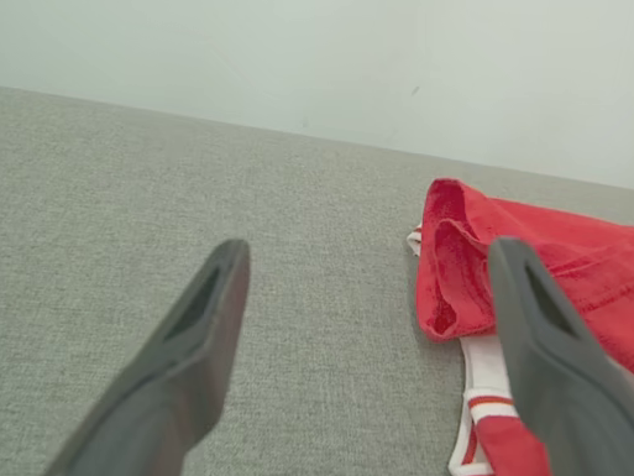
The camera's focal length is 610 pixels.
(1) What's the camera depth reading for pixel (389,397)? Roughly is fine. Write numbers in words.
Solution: twenty-four centimetres
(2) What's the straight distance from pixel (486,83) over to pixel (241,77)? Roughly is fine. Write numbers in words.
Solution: twenty-seven centimetres
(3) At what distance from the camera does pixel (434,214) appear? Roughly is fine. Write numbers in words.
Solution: twenty-nine centimetres
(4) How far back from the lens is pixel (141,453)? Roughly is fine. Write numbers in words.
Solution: seven centimetres
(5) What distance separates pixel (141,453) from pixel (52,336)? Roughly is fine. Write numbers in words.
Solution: eighteen centimetres
